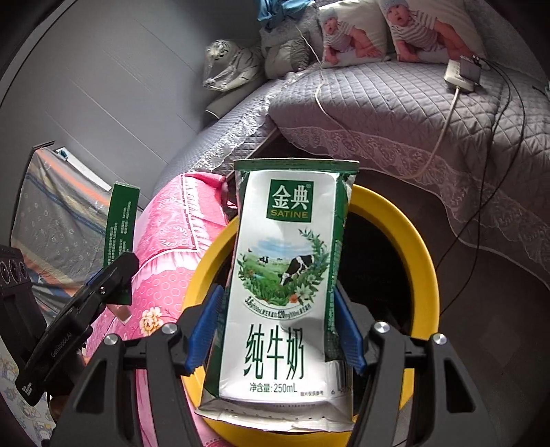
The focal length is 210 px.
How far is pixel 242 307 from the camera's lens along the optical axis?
0.313 ft

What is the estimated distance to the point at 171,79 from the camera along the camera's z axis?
1331 millimetres

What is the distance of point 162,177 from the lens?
4.890 ft

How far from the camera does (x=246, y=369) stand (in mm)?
82

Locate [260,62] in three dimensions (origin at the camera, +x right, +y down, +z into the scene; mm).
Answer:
(-130, -1463, 1360)

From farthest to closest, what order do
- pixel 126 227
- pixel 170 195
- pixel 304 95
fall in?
pixel 304 95 > pixel 170 195 > pixel 126 227

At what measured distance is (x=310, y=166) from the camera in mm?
125

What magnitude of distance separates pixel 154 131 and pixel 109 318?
1.736 meters

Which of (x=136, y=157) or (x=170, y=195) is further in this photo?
(x=136, y=157)

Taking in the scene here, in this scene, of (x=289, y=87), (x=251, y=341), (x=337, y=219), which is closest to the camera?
(x=251, y=341)

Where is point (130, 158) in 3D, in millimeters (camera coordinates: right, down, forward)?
(-1327, -692, 1519)

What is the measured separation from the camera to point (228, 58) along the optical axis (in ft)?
4.053

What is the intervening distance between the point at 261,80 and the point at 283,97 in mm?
889

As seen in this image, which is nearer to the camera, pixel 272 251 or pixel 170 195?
pixel 272 251

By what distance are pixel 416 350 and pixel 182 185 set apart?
660 millimetres

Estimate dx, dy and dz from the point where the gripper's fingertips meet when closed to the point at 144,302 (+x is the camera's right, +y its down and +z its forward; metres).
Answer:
(-0.198, 0.067, 0.134)

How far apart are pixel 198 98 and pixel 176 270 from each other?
1.861 metres

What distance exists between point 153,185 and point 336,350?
212.3 cm

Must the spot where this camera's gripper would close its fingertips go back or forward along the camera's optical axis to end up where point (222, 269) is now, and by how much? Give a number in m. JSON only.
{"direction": "forward", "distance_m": 0.138}

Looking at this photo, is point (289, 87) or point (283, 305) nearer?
point (283, 305)

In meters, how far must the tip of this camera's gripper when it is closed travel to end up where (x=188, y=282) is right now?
0.226

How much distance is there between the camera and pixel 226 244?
266mm

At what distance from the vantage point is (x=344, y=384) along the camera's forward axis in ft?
0.244

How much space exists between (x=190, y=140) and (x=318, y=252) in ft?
6.591

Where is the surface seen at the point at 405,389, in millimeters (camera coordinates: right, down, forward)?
(75, 89, 79)

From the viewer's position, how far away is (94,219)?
1167mm

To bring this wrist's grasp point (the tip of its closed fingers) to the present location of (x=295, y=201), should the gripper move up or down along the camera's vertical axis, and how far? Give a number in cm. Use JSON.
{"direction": "up", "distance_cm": 5.4}
